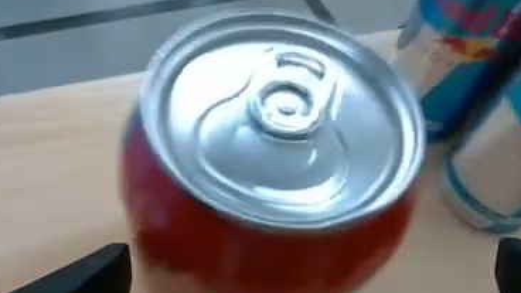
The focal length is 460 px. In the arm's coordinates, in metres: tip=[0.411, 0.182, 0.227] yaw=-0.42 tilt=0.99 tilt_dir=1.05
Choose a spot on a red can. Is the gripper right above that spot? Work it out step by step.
Red can: pixel (269, 197)
Spot straight below the gripper: (307, 266)
Offset right in the picture ≈ -0.013 m
Offset up in the picture ≈ 0.001 m
Picture right, in the arm's axes = (cos(yaw), sin(yaw)) = (cos(-0.42), sin(-0.42)) = (0.913, -0.408)
Picture up, in the arm's axes = (-sin(yaw), cos(yaw)) = (0.408, 0.913)
Move = offset right × picture right + offset up × picture up = -0.013 × (0.913, -0.408) + 0.001 × (0.408, 0.913) = (-0.011, 0.006) m
Goal = tip + move = (0.411, 0.182) + (-0.011, 0.006) = (0.400, 0.188) m
Distance to move = √((-0.011)² + 0.006²) = 0.013 m
Lined up (within 0.02 m)? 0.013 < 0.02, so yes
